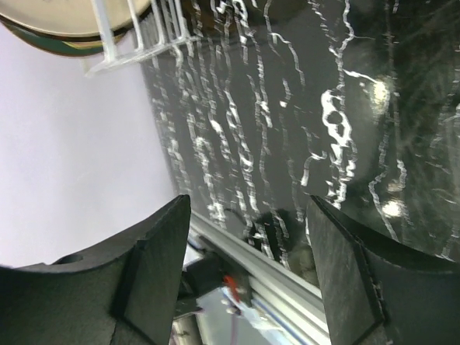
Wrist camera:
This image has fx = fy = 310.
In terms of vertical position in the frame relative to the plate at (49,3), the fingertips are further down.
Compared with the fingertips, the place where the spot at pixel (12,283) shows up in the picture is lower.
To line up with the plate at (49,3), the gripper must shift left.
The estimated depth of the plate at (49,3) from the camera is 30.8 cm.
